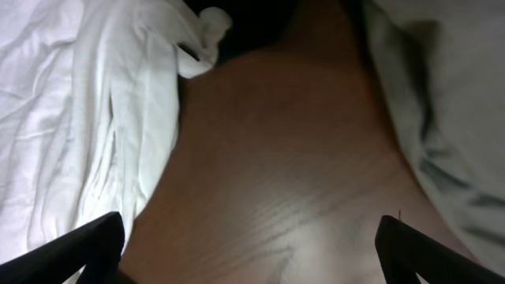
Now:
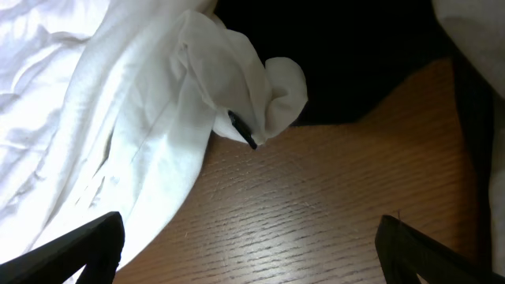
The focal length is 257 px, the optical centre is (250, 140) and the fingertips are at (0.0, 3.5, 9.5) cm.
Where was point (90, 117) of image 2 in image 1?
[92, 86]
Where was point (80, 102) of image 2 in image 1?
[83, 75]
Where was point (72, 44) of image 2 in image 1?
[66, 45]
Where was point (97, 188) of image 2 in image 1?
[112, 143]
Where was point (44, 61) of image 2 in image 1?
[50, 64]
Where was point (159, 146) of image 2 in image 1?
[144, 93]
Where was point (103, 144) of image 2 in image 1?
[106, 106]
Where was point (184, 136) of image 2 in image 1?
[157, 80]
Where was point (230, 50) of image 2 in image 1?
[172, 7]
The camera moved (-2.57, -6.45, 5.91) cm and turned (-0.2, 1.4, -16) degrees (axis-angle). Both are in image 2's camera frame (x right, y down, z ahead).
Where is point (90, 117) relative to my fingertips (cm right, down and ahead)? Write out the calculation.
In image 1: (92, 86)
Lens distortion: small
With the camera's turn undone = (92, 86) rotated by (0.2, -1.4, 16) degrees = (105, 41)
Disparity in y = 41 - 117 = -76 px
Pixels from centre = 41 - 140 = -99 px
Depth = (focal length · move down - pixels from centre · move ahead) / disparity = (257 · (-6.45) - (-99) · 5.91) / (-76) = (-1657.65 - (-585.09)) / (-76) = -1072.56 / (-76) = 14.1 cm
Right of the camera = (x - centre x) · depth / focal length = (90 - 250) · 14.1 / 257 = -8.8 cm
Down from the camera = (y - centre y) · depth / focal length = (117 - 140) · 14.1 / 257 = -1.3 cm
From the fingertips = (right, down, depth) - fingertips = (-8.8, -1.3, 14.1) - (0.0, 3.5, 9.5) = (-8.8, -4.8, 4.6) cm
Would the fingertips close on that exact spot? no
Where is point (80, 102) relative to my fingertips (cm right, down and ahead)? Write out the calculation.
In image 1: (83, 75)
Lens distortion: small
With the camera's turn undone = (83, 75) rotated by (0.2, -1.4, 16) degrees = (99, 28)
Disparity in y = 28 - 102 = -74 px
Pixels from centre = 28 - 140 = -112 px
Depth = (focal length · move down - pixels from centre · move ahead) / disparity = (257 · (-6.45) - (-112) · 5.91) / (-74) = (-1657.65 - (-661.92)) / (-74) = -995.73 / (-74) = 13.5 cm
Right of the camera = (x - centre x) · depth / focal length = (80 - 250) · 13.5 / 257 = -8.9 cm
Down from the camera = (y - centre y) · depth / focal length = (102 - 140) · 13.5 / 257 = -2.0 cm
From the fingertips = (right, down, depth) - fingertips = (-8.9, -2.0, 13.5) - (0.0, 3.5, 9.5) = (-8.9, -5.5, 4.0) cm
Would the fingertips close on that exact spot? no
